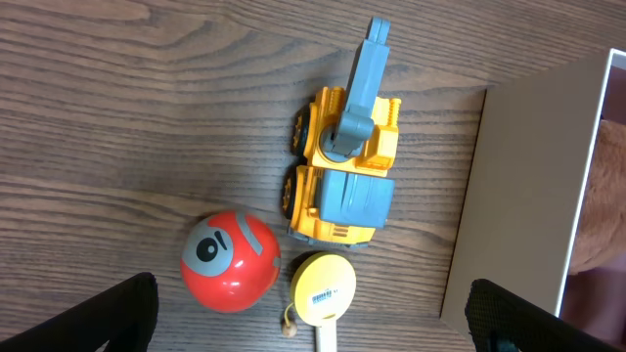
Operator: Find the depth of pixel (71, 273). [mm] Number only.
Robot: 204
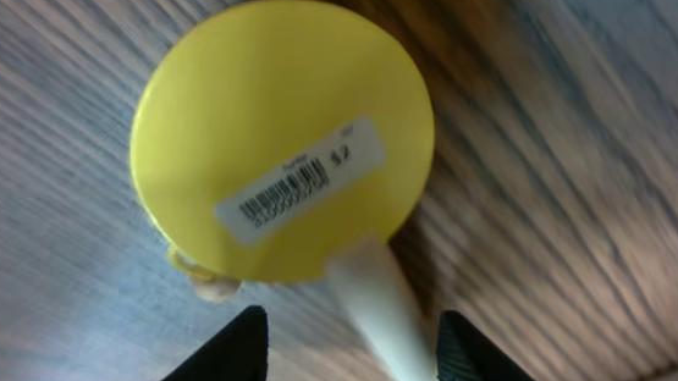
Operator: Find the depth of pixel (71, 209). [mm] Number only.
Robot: 98
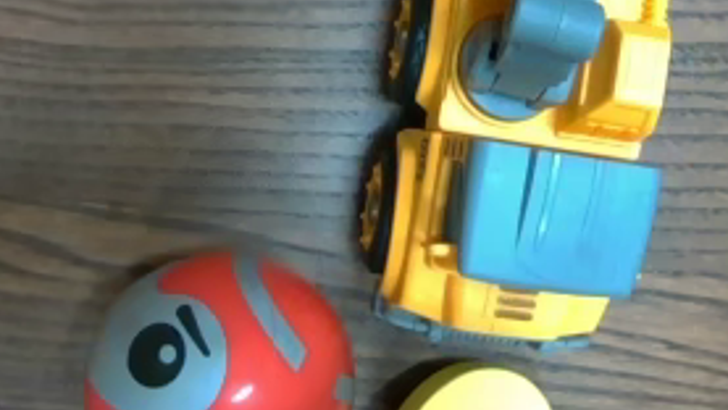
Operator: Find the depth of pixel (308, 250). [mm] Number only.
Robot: 230
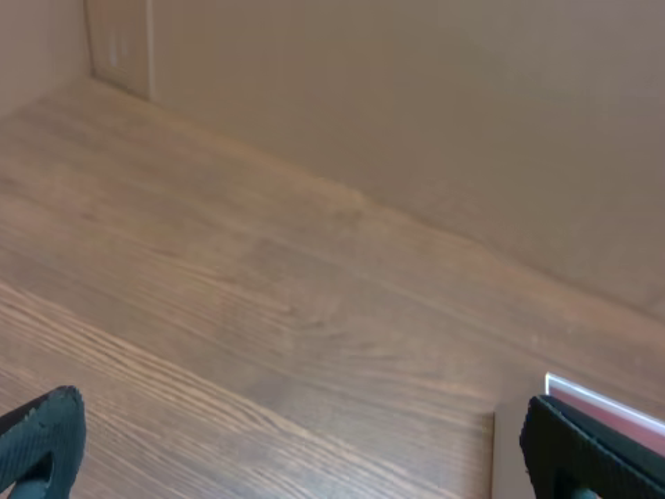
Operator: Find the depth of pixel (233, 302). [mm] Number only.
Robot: 497
